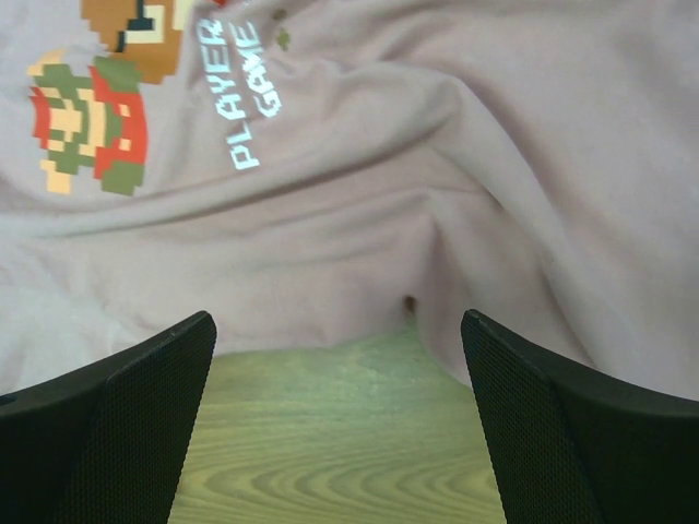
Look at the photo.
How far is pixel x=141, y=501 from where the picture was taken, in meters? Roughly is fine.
0.10

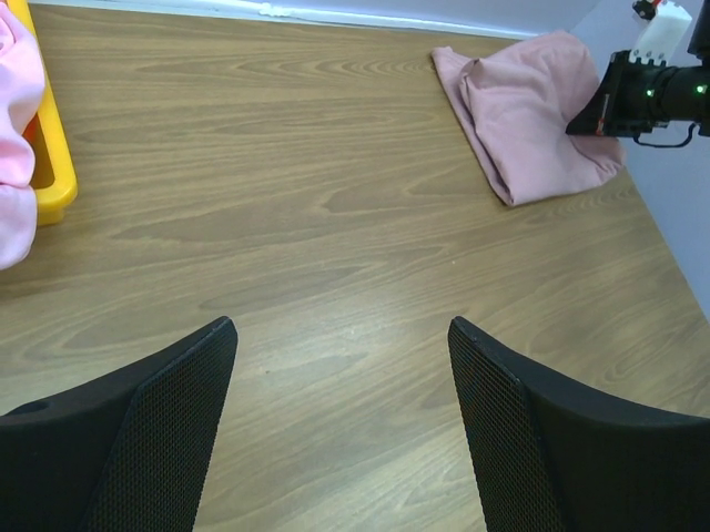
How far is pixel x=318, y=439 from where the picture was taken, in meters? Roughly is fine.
0.36

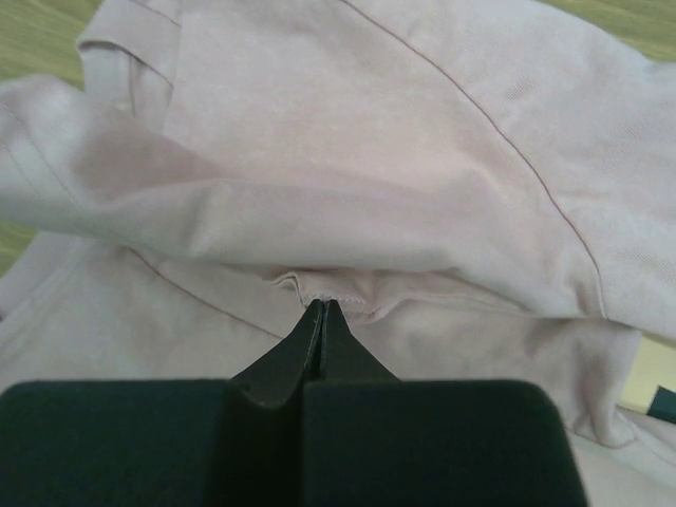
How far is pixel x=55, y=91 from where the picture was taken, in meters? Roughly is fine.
0.12

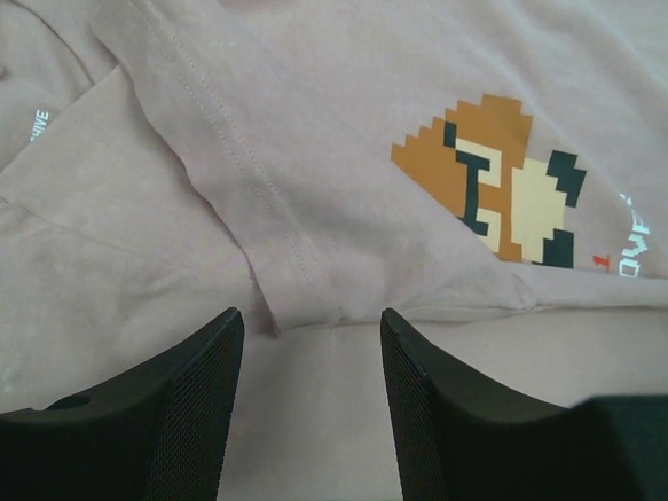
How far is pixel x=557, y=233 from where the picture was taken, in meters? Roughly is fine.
0.24

